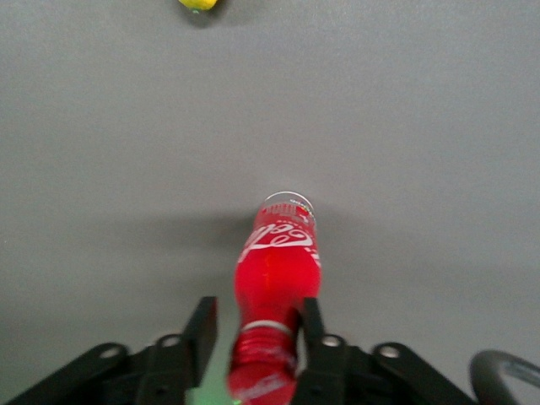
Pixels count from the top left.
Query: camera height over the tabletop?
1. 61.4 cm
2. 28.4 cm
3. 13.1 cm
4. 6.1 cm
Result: 2.
